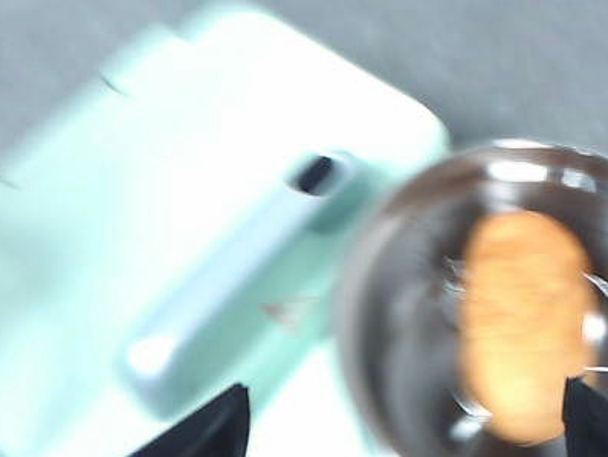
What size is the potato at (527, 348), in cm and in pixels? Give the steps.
Real size ~ 9.1 cm
Edges: (527, 211), (527, 444)
Apparent size = 444 - 211 = 233 px
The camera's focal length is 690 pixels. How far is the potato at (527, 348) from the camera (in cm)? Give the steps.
Depth = focal length * real size / apparent size = 690 * 9.1 / 233 = 26.9 cm
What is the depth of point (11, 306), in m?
0.313
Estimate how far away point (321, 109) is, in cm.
36.5
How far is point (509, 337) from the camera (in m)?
0.255
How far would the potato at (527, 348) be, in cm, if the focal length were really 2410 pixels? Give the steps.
Depth = focal length * real size / apparent size = 2410 * 9.1 / 233 = 94.1 cm
